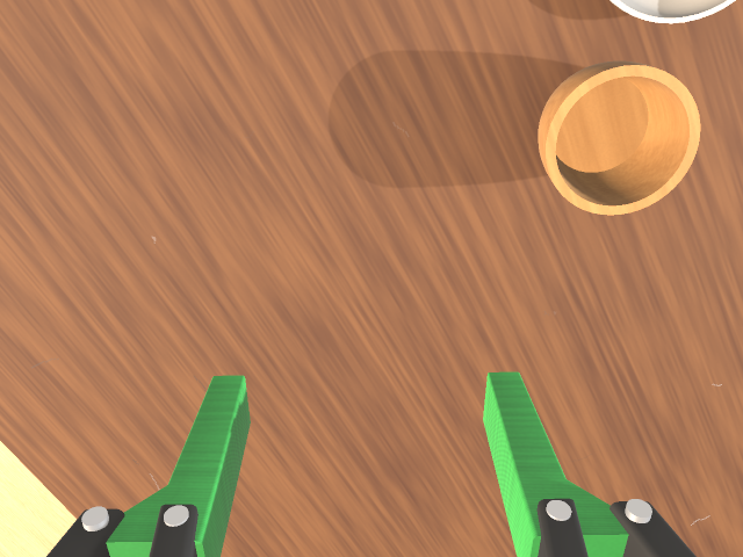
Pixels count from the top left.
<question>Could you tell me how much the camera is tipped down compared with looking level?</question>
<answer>64°.</answer>
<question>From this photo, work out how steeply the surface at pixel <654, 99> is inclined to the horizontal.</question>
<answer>76°.</answer>
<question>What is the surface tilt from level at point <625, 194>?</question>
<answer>87°.</answer>
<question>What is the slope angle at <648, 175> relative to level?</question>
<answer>85°.</answer>
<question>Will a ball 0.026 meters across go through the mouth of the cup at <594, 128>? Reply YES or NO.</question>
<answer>YES.</answer>
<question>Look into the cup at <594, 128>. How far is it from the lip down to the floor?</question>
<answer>0.025 meters.</answer>
